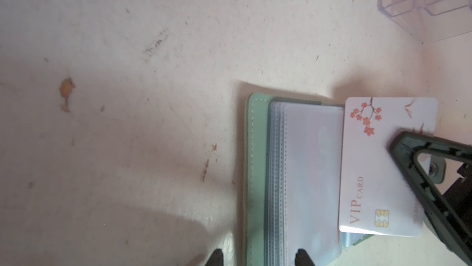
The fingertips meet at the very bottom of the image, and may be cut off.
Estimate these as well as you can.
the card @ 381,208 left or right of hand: right
